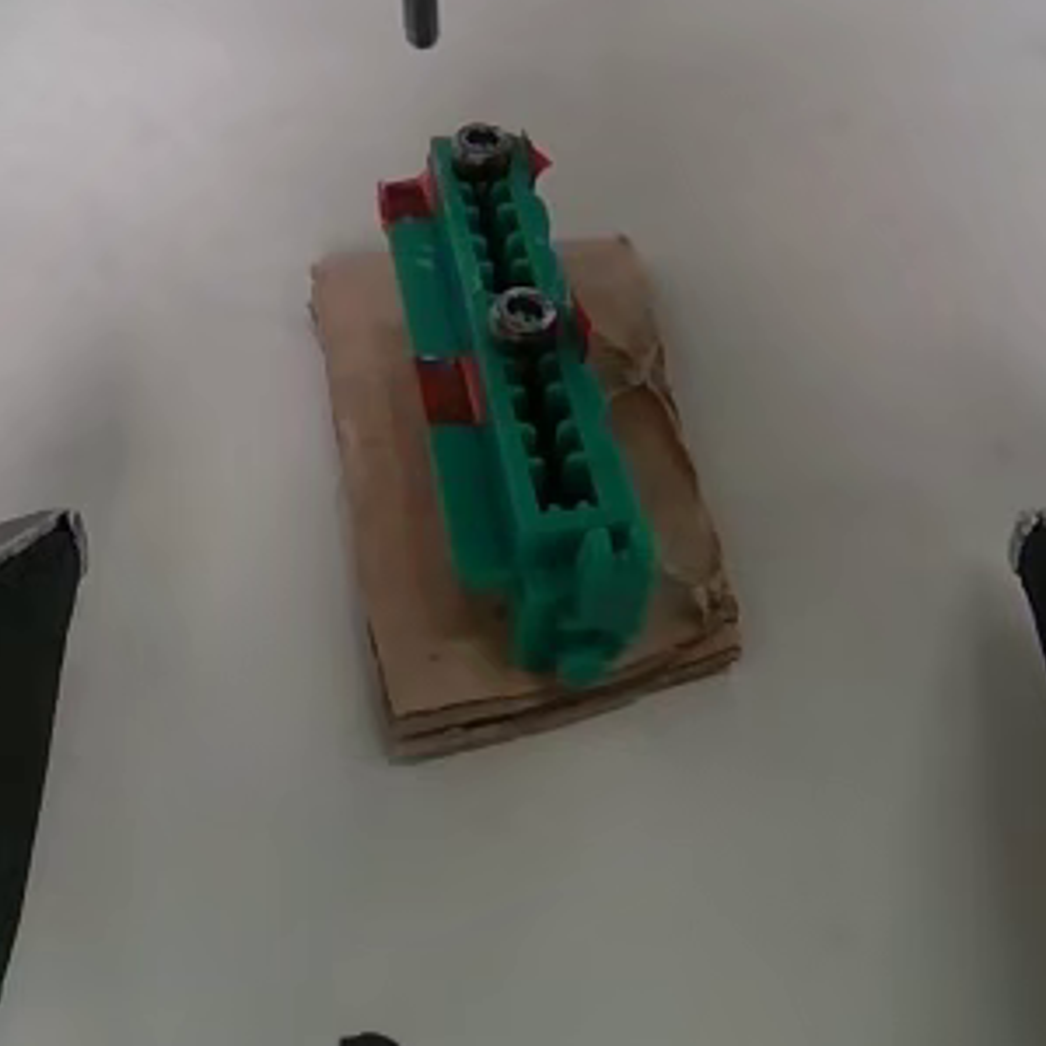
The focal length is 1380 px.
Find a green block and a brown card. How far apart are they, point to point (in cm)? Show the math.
Green block: pixel (533, 477), depth ≈ 9.9 cm
Brown card: pixel (456, 694), depth ≈ 10.0 cm
Difference across the image ≈ 1.7 cm
Depth difference = 10.0 - 9.9 = 0.1 cm
Straight-line distance = √(difference across the image² + depth difference²) = √(1.7² + 0.1²) = 1.7 cm
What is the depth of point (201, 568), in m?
0.111
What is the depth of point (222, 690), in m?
0.103
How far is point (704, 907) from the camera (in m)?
0.091
